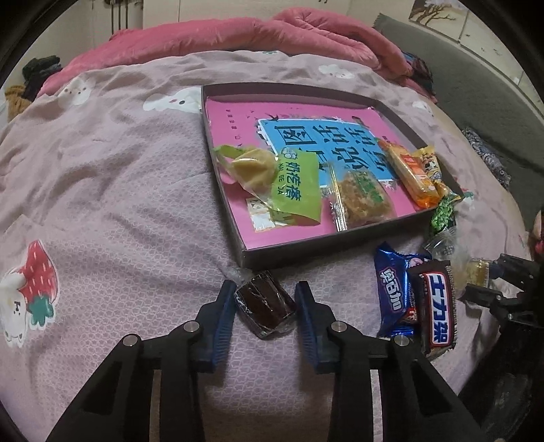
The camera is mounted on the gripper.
Operator: Which object lies further away from the lens, point column 326, row 265 or point column 353, row 165?
Robot: Point column 353, row 165.
Operator: Which object lies further away from the lens, point column 236, row 120 or point column 423, row 351?
Robot: Point column 236, row 120.
Operator: Which object lies further away from the lens, point column 331, row 268 or point column 364, row 155?
Robot: Point column 364, row 155.
